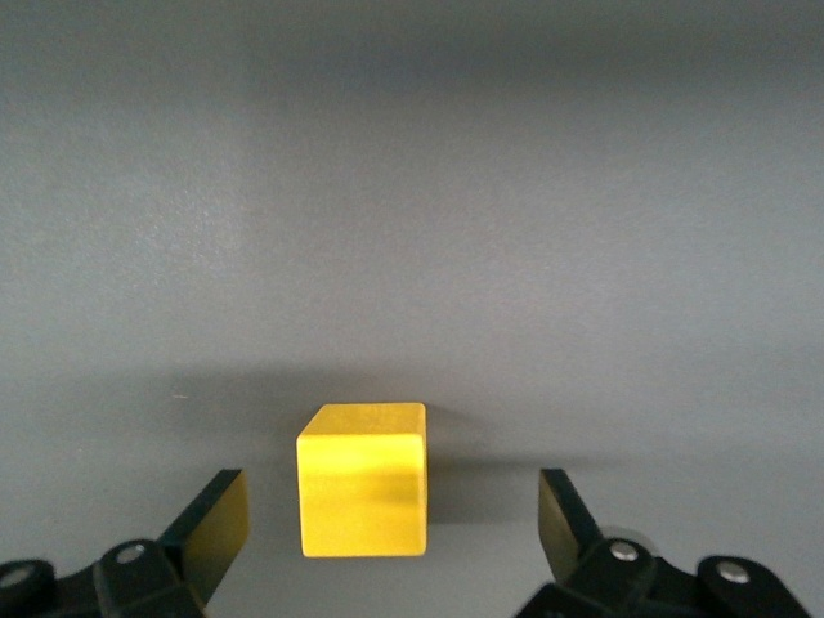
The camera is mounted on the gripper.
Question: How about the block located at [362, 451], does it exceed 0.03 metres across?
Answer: yes

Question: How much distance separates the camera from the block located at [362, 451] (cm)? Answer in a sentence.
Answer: The z-distance from the camera to the block located at [362, 451] is 19.1 centimetres.

